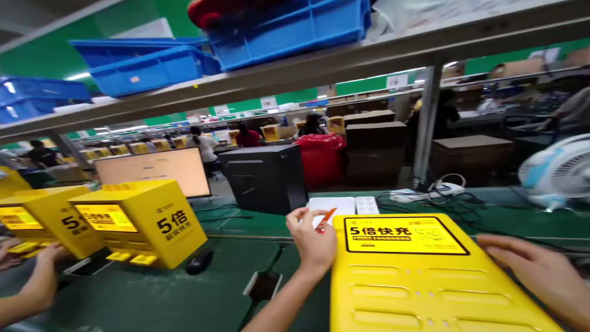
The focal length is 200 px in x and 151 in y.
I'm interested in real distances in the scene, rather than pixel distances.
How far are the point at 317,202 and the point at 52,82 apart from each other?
1342 mm

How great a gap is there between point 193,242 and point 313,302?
1.728ft

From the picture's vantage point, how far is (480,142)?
218.7cm

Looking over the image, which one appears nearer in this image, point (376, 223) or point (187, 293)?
point (376, 223)

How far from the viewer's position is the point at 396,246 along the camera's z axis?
335 millimetres

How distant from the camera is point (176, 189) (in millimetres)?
624

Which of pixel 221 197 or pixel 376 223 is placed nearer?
pixel 376 223

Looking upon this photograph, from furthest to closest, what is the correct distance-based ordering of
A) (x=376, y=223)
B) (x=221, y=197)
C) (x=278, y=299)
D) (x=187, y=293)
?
(x=221, y=197), (x=187, y=293), (x=376, y=223), (x=278, y=299)

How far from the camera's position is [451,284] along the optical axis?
25.0cm

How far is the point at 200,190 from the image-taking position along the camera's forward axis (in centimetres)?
95.6

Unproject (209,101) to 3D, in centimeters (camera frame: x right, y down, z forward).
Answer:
(-47.0, -45.2, 117.0)

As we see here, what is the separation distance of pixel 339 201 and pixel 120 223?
2.588 ft

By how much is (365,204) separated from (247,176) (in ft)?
1.646

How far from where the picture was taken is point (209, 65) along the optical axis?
68.5 cm

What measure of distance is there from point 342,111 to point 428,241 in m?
4.114

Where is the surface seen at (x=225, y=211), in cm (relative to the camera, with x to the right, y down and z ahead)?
(-33.6, 29.1, 93.6)

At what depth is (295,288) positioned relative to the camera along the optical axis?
0.254 meters

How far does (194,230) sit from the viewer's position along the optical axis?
66.3cm

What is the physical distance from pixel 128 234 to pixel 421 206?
1.000 m

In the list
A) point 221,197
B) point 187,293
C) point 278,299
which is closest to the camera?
point 278,299

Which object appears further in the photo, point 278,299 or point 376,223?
point 376,223

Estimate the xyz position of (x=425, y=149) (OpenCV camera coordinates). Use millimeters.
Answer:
(531, -83, 874)

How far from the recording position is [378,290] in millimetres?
250
